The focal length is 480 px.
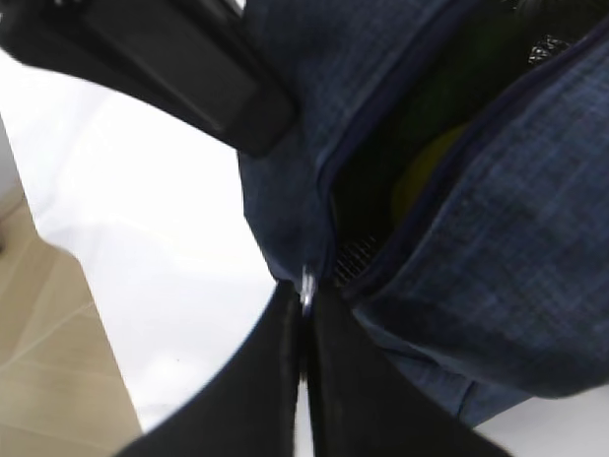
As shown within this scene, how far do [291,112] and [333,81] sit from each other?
20 mm

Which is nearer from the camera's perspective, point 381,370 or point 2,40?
point 381,370

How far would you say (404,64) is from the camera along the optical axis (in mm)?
118

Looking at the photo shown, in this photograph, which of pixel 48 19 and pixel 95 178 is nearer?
pixel 48 19

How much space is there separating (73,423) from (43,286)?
0.47 metres

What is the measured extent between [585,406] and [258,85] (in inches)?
8.40

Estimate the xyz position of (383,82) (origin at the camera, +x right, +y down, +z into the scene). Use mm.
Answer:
(20, -37, 120)

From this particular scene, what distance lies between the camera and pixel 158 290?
350 millimetres

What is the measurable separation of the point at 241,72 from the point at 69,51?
0.04m

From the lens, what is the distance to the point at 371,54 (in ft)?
0.40

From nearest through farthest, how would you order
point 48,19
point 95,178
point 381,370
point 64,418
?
point 381,370 → point 48,19 → point 95,178 → point 64,418

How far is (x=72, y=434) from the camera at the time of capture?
124.3cm

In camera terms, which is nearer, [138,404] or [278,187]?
[278,187]

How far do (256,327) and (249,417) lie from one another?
0.03m

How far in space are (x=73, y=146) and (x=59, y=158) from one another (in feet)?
0.06

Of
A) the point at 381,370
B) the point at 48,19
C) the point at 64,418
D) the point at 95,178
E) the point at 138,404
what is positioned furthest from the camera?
the point at 64,418

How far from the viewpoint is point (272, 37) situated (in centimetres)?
13.6

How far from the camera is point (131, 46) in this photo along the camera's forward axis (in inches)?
5.11

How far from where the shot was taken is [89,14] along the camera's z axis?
0.405 ft

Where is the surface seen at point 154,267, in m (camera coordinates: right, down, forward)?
(-0.111, 0.029, 0.362)

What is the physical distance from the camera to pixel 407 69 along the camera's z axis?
11.9 cm

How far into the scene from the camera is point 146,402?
1.019 feet

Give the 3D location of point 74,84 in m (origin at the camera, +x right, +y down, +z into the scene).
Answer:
(-0.247, -0.155, 0.521)
